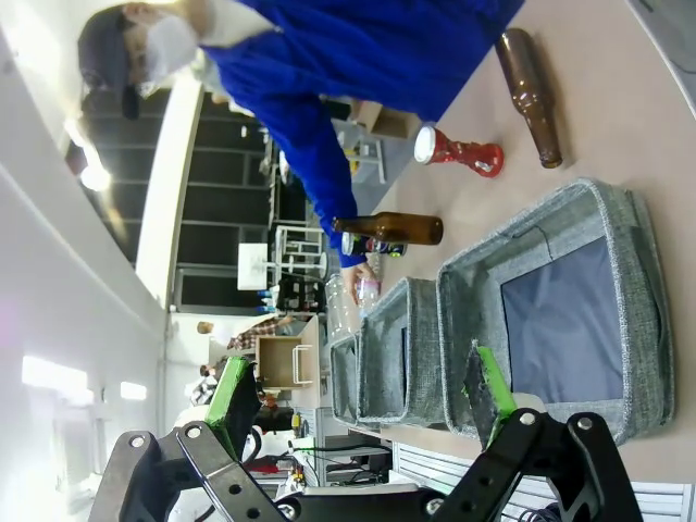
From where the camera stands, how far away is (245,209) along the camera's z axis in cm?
511.3

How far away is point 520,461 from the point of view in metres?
0.082

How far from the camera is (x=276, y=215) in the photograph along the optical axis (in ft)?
16.673

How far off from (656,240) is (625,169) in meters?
0.078

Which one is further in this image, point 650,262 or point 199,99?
point 199,99

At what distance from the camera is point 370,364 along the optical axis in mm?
813

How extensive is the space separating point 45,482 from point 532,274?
281.5 cm

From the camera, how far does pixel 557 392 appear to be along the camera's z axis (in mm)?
386

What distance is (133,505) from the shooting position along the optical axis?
73mm

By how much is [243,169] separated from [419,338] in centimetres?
504.2

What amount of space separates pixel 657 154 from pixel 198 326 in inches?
203.84

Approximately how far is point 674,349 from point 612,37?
1.032 feet

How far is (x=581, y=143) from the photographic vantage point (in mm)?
369

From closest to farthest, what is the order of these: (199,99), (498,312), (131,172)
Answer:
(498,312), (131,172), (199,99)

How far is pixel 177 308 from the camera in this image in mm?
4801

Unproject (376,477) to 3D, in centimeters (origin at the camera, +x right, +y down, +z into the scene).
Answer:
(17.8, 132.7, 229.1)

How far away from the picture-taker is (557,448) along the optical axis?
91 mm

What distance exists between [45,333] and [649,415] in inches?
112.85

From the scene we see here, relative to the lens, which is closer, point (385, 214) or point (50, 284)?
point (385, 214)

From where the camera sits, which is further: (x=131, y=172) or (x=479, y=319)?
(x=131, y=172)

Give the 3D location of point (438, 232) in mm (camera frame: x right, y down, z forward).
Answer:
(159, -65, 689)

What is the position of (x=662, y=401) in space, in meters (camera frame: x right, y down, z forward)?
(0.261, 0.110, 0.243)

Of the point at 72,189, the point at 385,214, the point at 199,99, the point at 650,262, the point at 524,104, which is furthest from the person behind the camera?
the point at 199,99
